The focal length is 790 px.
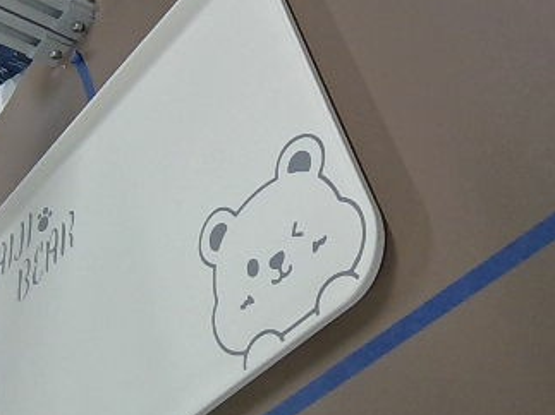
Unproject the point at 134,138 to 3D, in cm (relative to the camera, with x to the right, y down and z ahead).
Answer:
(-9.8, -4.8, 55.3)

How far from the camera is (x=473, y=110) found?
360 mm

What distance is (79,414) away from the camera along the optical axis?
0.517 meters

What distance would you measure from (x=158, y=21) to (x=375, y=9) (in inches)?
8.09

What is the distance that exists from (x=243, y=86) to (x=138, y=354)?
6.89 inches

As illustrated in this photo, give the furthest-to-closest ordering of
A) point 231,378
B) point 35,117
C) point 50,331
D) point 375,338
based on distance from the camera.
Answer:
point 35,117 → point 50,331 → point 231,378 → point 375,338

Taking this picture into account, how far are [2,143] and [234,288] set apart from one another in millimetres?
354

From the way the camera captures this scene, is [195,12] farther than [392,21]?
Yes

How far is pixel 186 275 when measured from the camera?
1.556 ft

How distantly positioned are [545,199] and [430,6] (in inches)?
4.91

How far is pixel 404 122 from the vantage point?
386 millimetres

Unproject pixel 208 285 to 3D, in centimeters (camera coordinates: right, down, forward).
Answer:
(-3.9, 4.5, 45.6)

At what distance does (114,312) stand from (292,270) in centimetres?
15.8

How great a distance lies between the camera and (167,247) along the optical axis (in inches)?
19.44

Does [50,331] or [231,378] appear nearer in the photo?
[231,378]

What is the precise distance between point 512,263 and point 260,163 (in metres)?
0.172

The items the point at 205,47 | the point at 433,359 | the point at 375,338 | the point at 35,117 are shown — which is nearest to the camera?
the point at 433,359

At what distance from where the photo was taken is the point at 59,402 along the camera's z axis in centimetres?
53.7

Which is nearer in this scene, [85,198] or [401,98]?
[401,98]

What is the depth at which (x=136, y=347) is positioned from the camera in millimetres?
491

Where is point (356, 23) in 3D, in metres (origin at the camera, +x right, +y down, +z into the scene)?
(0.043, -0.100, 0.429)

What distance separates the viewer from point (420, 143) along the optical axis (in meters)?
0.376

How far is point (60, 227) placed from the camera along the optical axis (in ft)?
1.945
